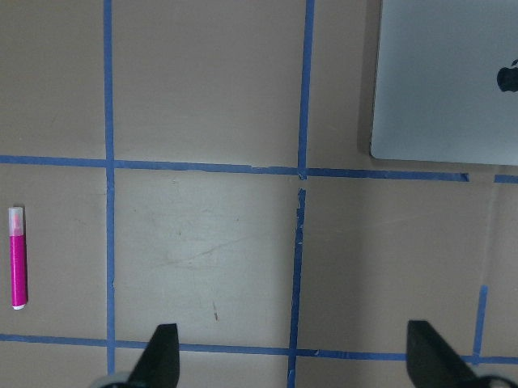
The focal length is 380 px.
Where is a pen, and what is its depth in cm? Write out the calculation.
Location: (16, 257)
Endpoints: (16, 206), (20, 308)
Apparent size = sqrt((20 - 16)**2 + (308 - 206)**2) = 102 px
Physical size ~ 13.3 cm
Distance = focal length * physical size / apparent size = 380 * 13.3 / 102 = 49.5 cm
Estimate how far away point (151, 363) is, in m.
0.12
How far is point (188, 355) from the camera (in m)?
0.50
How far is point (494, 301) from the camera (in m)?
0.48
